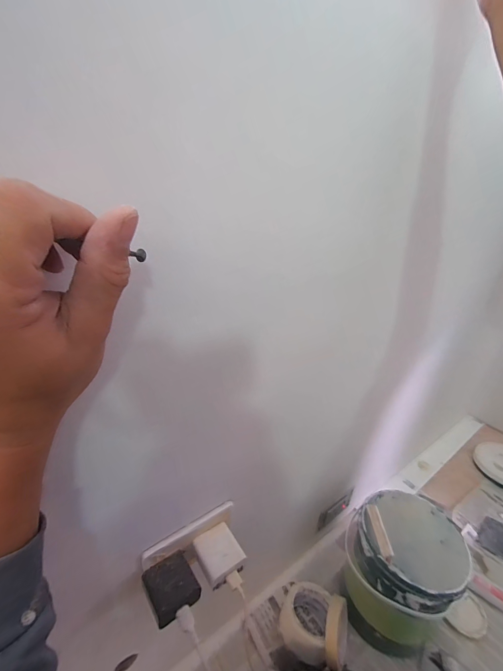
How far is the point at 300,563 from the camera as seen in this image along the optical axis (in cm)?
64.9

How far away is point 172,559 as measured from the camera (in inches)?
13.86

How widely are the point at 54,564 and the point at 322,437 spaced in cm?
38.0

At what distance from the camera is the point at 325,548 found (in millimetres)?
676

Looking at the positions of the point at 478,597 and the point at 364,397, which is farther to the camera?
the point at 478,597

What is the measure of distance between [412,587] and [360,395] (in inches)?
11.45

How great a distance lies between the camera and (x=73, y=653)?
341 millimetres

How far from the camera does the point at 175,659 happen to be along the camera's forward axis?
51.5 cm

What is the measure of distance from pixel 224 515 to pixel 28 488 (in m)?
0.295

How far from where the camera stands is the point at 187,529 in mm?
373

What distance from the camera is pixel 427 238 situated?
0.448 m

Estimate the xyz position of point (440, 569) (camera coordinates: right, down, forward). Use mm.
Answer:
(362, 447, 568)

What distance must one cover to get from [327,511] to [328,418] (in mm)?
305

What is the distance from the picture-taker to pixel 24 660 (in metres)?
0.156

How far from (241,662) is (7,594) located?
1.873 feet

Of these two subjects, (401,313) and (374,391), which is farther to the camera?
(374,391)

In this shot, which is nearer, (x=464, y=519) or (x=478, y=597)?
(x=478, y=597)

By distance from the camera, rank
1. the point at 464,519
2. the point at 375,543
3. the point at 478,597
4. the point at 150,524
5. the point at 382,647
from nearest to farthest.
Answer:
the point at 150,524 < the point at 375,543 < the point at 382,647 < the point at 478,597 < the point at 464,519

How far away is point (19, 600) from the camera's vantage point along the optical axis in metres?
0.160

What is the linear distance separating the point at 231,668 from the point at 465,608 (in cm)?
48.6

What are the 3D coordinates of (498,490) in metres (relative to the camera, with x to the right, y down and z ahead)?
(0.744, 0.467, 0.895)

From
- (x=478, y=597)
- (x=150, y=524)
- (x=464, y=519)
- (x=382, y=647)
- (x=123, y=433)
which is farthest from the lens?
(x=464, y=519)

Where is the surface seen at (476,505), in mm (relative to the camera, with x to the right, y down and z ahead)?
(633, 481, 839)
